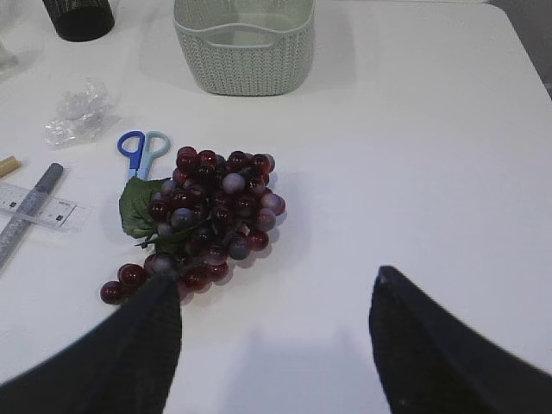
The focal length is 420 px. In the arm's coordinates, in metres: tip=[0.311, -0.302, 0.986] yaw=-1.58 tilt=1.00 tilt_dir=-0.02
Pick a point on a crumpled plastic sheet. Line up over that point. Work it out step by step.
Crumpled plastic sheet: pixel (77, 111)
Spot straight below the gripper: (264, 394)
Gap right in the picture ≈ -0.213 m
Gap up in the picture ≈ 0.300 m
Picture right, in the arm's axes = (cos(yaw), sin(yaw)) = (cos(-1.58), sin(-1.58)) = (-0.009, -1.000)
Picture up, in the arm's axes = (-sin(yaw), cos(yaw)) = (1.000, -0.009)
Move = gap right × picture right + gap up × picture up = -0.213 × (-0.009, -1.000) + 0.300 × (1.000, -0.009) = (0.302, 0.210) m
Target = tip + move = (0.311, -0.302) + (0.302, 0.210) = (0.613, -0.092) m
Length of the move = √(0.302² + 0.210²) = 0.368 m
Lined up before the move (within 0.02 m)? 0.368 ≥ 0.02, so no
